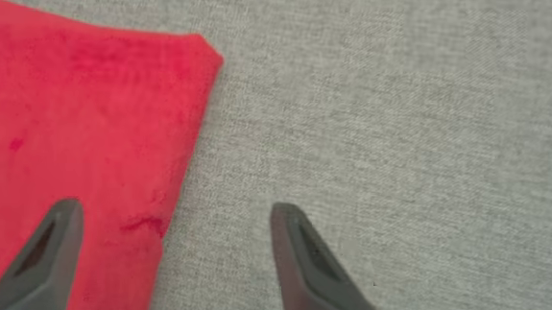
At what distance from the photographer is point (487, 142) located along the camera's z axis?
181 millimetres

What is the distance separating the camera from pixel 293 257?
3.68 inches

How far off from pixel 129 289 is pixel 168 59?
8.1cm

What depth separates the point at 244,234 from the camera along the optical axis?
17.0cm

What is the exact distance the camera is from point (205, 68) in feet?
0.543

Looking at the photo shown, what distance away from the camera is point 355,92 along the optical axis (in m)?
0.182

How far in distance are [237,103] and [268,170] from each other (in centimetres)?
2.8

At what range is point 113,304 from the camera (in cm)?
15.1

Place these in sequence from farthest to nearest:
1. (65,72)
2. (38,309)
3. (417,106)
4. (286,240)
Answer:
1. (417,106)
2. (65,72)
3. (286,240)
4. (38,309)

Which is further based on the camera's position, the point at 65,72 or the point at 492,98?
the point at 492,98

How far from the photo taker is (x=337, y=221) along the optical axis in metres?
0.173

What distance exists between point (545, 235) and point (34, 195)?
172 mm

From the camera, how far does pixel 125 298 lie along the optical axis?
15.2cm

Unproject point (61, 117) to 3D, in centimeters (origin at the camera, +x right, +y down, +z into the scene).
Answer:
(-7.5, -1.4, 15.5)

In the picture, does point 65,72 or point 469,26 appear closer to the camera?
point 65,72

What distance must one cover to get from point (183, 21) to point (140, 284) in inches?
4.02

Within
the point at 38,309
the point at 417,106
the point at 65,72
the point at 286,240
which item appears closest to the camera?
the point at 38,309

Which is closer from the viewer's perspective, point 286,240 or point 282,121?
point 286,240

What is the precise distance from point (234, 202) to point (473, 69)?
0.316ft

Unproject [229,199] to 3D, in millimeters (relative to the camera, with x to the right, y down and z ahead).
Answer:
(-17, 16, 172)

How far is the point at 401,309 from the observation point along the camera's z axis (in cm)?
17.0

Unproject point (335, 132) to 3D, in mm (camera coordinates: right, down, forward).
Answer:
(20, -8, 179)

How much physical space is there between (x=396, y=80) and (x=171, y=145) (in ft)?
0.276
